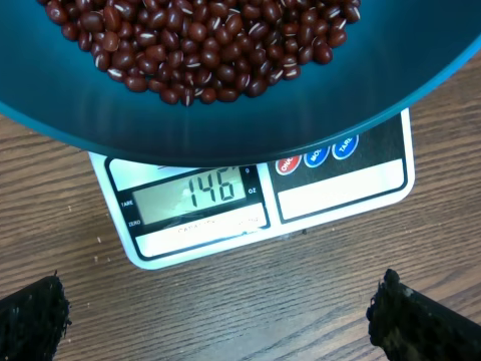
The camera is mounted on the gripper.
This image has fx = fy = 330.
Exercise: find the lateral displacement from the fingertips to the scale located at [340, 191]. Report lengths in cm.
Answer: 5.8 cm right.
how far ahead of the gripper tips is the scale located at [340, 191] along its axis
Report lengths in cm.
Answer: 7.5 cm.
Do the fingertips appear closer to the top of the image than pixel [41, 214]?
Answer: No.
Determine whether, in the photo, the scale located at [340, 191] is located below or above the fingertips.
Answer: Above.
